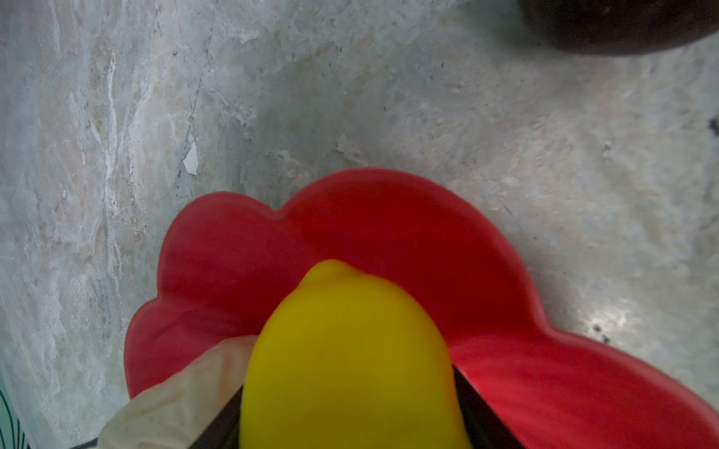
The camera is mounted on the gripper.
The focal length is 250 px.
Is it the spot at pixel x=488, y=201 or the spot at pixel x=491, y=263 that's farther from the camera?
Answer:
the spot at pixel x=488, y=201
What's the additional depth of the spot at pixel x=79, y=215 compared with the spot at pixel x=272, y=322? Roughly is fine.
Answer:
17cm
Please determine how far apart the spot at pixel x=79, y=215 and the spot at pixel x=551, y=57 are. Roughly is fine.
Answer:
38cm
